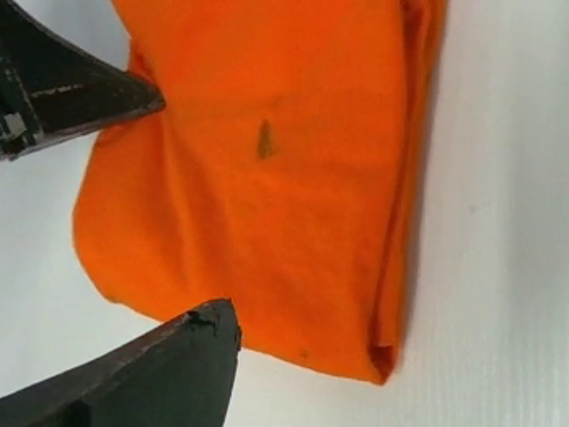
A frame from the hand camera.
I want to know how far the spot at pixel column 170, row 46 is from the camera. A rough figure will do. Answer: 0.42 m.
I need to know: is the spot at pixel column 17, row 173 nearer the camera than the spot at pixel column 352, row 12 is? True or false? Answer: false
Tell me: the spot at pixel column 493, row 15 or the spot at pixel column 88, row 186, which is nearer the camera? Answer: Looks like the spot at pixel column 493, row 15.
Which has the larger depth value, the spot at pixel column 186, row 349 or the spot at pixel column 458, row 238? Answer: It's the spot at pixel column 458, row 238.
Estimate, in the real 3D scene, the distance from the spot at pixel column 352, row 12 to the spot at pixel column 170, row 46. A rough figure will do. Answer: 0.13 m
